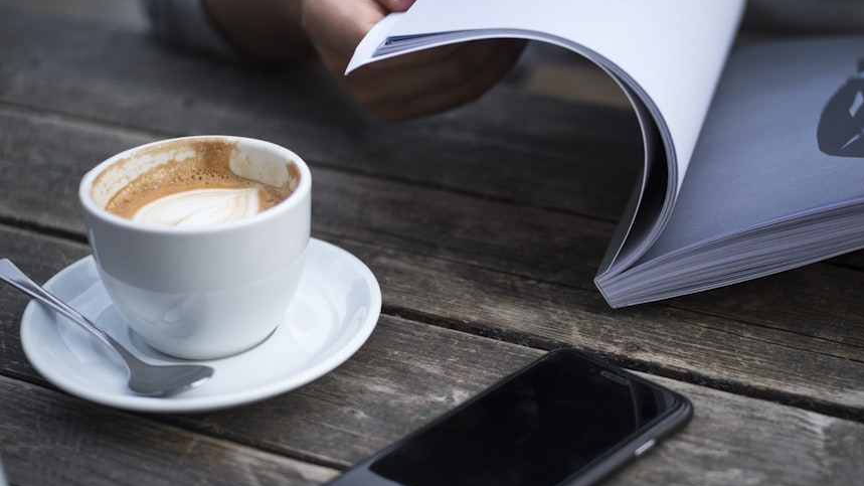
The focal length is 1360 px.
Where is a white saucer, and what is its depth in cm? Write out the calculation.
Pixel: (235, 377)
Edges: (30, 356), (377, 317)
Apparent span = √((377 - 30)² + (356 - 317)²) = 349 px
Real span ≈ 14.9 cm
Depth = focal length × real span / apparent span = 1360 × 14.9 / 349 = 58.1 cm
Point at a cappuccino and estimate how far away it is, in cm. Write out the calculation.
Pixel: (195, 188)
Edges: (111, 196), (296, 180)
Apparent span = √((296 - 111)² + (196 - 180)²) = 186 px
Real span ≈ 7.9 cm
Depth = focal length × real span / apparent span = 1360 × 7.9 / 186 = 57.8 cm
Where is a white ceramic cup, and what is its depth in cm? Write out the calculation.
Pixel: (202, 259)
Edges: (96, 257), (305, 251)
Apparent span = √((305 - 96)² + (257 - 251)²) = 209 px
Real span ≈ 8.5 cm
Depth = focal length × real span / apparent span = 1360 × 8.5 / 209 = 55.3 cm
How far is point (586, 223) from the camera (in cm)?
72.9
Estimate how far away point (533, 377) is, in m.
0.575
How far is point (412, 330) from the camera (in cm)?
61.8
